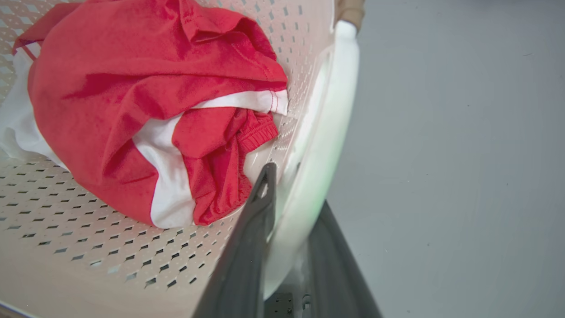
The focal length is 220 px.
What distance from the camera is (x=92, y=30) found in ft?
0.543

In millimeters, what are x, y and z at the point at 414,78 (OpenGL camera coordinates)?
(244, 149, -406)

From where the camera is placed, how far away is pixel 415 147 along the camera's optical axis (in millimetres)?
384

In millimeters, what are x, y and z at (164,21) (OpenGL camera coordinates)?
(-100, 116, -182)

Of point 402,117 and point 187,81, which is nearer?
point 187,81

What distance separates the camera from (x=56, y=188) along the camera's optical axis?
0.183 metres

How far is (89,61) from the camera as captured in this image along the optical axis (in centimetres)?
16.2

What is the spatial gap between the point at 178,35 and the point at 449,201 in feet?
1.477

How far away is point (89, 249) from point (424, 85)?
512mm

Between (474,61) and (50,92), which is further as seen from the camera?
(474,61)

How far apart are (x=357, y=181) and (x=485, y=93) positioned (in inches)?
11.93

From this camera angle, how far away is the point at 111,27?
0.553ft

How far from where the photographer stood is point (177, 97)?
173 mm

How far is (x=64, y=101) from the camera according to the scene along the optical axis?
0.164m

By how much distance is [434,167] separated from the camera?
0.378m

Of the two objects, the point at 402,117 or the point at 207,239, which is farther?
the point at 402,117

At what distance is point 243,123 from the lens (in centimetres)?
19.9

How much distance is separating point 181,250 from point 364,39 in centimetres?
43.8

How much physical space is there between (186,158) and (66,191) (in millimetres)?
111

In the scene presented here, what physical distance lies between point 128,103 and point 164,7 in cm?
9.3

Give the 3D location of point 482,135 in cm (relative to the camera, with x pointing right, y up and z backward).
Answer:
(35.6, 4.2, -38.7)
